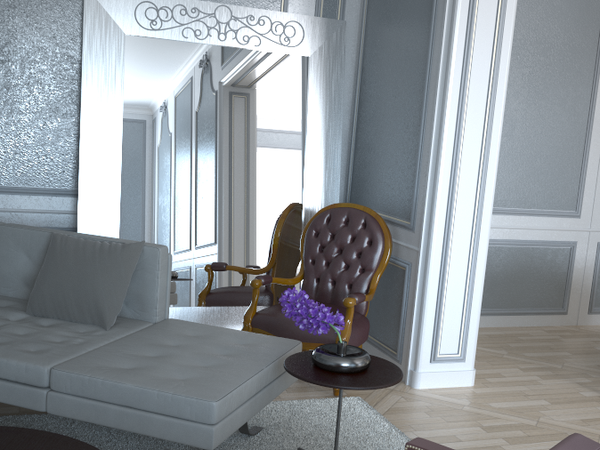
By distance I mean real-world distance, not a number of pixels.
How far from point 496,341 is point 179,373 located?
8.80 feet

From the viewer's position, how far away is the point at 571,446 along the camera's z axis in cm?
155

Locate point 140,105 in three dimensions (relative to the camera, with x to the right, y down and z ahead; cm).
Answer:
(-81, -61, 402)

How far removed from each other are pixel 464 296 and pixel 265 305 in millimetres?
1099

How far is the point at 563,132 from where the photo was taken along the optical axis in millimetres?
5086

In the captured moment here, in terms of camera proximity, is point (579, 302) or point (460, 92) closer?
point (460, 92)

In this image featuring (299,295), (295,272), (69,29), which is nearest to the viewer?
(299,295)

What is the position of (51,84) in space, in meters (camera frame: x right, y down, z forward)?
(-1.23, -0.70, 3.94)

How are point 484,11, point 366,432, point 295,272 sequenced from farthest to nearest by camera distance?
point 295,272 → point 484,11 → point 366,432

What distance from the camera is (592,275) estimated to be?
17.5 feet

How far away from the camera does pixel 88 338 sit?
9.52ft

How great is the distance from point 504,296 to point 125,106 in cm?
270

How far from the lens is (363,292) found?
3875 millimetres

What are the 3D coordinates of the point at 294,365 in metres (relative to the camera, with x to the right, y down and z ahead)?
(-0.02, 0.48, 2.69)

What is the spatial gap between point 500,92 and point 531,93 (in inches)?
54.4

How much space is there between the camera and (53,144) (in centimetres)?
399

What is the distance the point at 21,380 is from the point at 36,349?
172mm

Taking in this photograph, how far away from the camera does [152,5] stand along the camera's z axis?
4.00m

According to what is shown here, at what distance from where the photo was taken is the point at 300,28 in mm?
4292

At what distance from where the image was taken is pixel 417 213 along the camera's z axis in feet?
12.4

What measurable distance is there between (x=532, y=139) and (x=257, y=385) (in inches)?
120

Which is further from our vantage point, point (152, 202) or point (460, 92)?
point (152, 202)

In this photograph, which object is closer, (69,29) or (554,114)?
(69,29)
